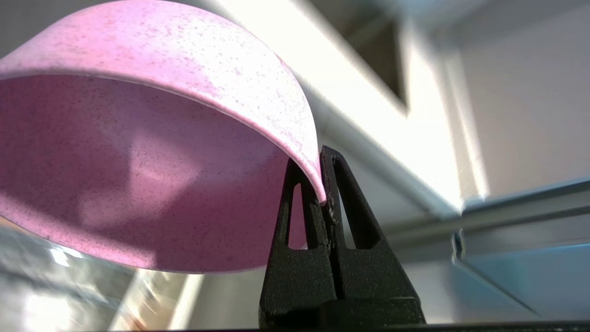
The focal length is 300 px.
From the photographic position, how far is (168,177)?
178 millimetres

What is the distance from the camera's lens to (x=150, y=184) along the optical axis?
17.5 centimetres

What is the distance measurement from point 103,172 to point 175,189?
0.04 metres

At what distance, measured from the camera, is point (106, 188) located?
16.1cm

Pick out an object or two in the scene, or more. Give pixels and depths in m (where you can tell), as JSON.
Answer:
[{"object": "bowl", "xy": [138, 152], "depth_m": 0.170}, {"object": "blue dish", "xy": [530, 276]}]

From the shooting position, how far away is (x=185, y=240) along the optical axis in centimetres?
17.3

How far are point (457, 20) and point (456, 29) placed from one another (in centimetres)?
2.2

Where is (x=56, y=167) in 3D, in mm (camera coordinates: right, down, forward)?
(-114, -2, 140)

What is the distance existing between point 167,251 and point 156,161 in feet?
0.17

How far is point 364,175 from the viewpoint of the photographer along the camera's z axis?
56.6 centimetres

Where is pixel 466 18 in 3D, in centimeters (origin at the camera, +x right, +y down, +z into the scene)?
(40.8, -36.6, 70.9)

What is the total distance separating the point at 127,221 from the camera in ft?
0.54

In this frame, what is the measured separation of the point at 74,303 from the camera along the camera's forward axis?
1.253 ft

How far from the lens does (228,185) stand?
18.2 centimetres
